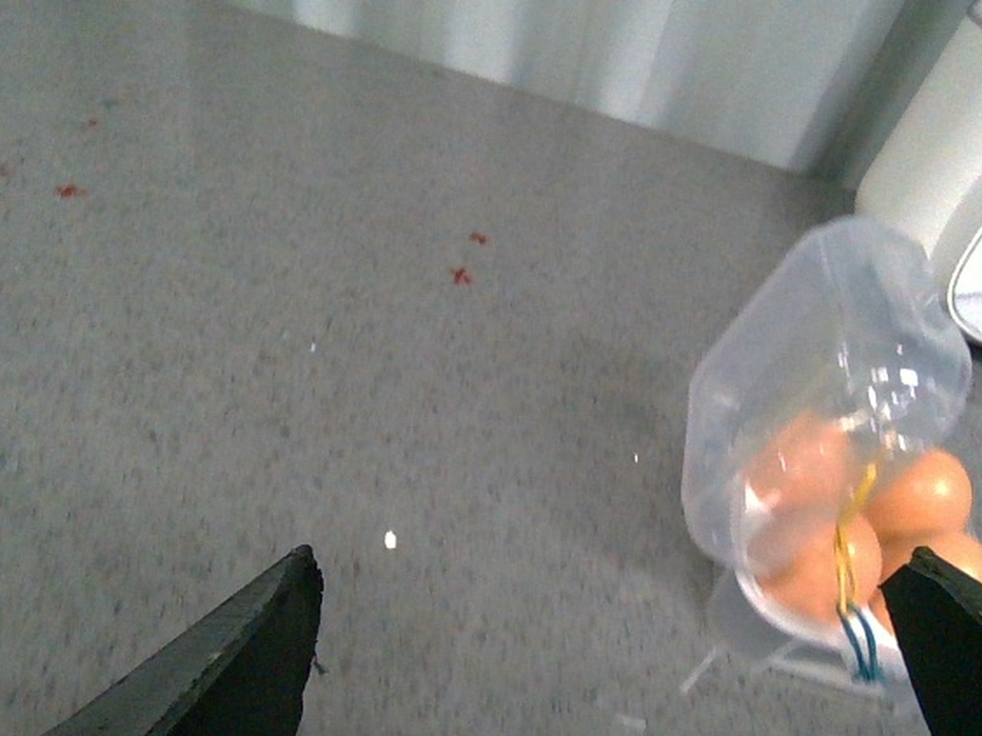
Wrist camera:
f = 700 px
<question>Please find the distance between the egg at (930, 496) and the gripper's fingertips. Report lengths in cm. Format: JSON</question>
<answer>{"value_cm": 20.6}</answer>
